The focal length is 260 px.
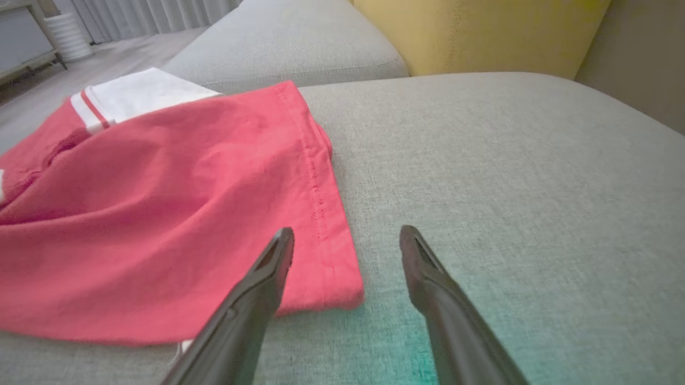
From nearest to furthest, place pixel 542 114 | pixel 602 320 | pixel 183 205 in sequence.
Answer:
pixel 602 320
pixel 183 205
pixel 542 114

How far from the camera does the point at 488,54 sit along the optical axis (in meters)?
0.459

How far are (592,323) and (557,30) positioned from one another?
559 millimetres

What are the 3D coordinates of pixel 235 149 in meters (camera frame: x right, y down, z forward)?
(-0.067, -0.040, 0.163)

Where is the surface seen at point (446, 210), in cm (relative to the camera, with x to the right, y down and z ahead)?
(6.1, -0.2, 15.5)

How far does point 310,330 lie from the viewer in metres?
0.114

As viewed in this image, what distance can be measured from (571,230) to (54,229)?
26.9 centimetres

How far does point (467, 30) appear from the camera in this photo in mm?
436

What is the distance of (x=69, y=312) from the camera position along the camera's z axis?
0.367 ft

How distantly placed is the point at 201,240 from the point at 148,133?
7.3 centimetres

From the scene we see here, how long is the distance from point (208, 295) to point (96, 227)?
7.0 centimetres

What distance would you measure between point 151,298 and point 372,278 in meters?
0.102

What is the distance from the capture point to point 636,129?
0.220 metres

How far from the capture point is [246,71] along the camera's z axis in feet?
1.650

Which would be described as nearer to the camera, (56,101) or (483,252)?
(483,252)

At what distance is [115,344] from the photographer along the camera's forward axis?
0.368 ft

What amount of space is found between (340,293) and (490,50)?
53.9cm

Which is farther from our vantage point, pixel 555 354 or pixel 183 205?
pixel 183 205

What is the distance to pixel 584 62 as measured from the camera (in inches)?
19.30

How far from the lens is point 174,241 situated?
12.8 centimetres

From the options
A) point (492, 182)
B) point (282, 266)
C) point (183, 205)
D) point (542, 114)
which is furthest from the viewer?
point (542, 114)

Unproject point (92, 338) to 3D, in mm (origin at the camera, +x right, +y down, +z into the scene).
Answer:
(-108, 54, 109)

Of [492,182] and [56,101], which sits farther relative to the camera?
[56,101]
